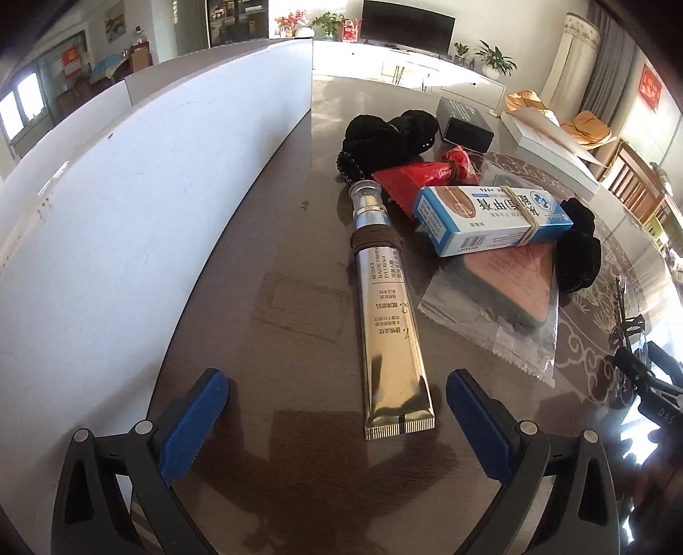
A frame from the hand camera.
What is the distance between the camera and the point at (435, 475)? 0.096 m
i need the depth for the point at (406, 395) 0.106 m
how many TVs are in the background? Just one
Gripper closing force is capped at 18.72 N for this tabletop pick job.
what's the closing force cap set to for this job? The closing force is capped at 18.72 N.
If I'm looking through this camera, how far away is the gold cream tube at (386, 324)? 0.120 m
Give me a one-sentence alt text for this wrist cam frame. Gripper jaws are open over a glossy brown tabletop with assorted small items, and a living room is visible behind.
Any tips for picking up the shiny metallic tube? Grip it gently across its body so the soft tube doesn't get squeezed out or creased.
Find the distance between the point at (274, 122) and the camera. 0.185 m
